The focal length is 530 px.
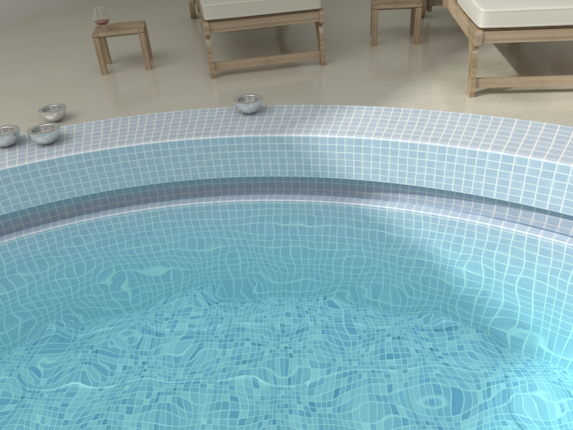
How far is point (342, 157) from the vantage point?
2.28 m

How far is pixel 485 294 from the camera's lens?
6.05 ft

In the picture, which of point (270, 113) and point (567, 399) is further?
point (270, 113)

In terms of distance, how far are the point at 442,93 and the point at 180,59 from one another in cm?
181

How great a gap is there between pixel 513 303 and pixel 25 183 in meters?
1.98

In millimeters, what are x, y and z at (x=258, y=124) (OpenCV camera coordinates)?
(-128, -412, 2389)

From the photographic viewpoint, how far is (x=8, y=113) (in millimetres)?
2933

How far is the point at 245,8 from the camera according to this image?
3043 mm

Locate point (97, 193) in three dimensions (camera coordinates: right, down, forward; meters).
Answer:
(-0.89, -0.10, 2.48)

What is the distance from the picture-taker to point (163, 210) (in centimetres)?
246

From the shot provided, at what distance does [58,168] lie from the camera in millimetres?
2257

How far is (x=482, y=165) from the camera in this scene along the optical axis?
207 centimetres

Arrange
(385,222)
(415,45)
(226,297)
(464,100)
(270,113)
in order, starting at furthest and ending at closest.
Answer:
(415,45)
(464,100)
(270,113)
(385,222)
(226,297)

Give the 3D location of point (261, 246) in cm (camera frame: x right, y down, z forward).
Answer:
(-10, 13, 217)

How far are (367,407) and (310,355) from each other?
25 cm

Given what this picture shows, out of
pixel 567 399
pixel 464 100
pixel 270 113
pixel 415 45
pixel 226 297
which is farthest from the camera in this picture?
pixel 415 45

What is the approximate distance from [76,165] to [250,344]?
1.15 metres

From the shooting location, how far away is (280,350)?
1.69m

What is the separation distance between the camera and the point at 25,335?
71.6 inches

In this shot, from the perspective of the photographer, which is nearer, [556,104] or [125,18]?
[556,104]

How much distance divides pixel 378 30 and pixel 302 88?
4.27ft

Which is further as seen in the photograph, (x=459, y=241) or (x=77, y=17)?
(x=77, y=17)

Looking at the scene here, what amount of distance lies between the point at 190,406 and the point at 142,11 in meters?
4.48
